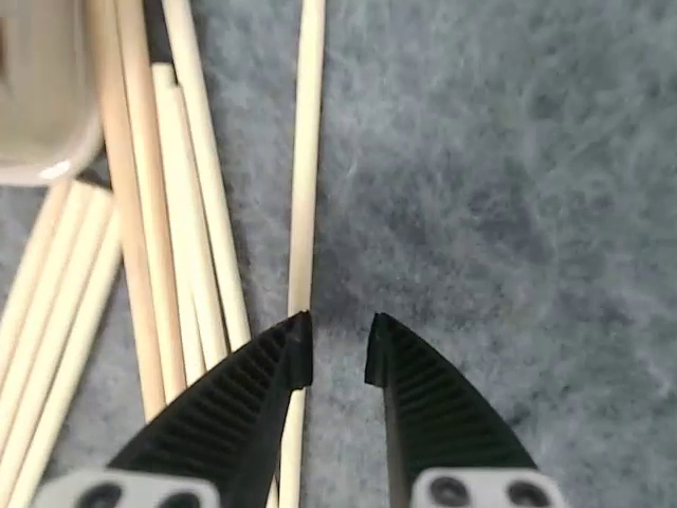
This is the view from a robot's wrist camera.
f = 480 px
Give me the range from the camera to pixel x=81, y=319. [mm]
Estimated at 127 millimetres.

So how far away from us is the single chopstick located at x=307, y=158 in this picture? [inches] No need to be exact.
5 inches from the camera.

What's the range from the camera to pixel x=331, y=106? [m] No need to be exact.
0.12 metres or so.

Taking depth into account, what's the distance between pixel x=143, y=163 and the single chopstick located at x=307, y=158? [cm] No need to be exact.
Somewhere around 4 centimetres.

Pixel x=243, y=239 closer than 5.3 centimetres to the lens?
no

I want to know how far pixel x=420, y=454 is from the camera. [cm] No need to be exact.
About 8 centimetres from the camera.

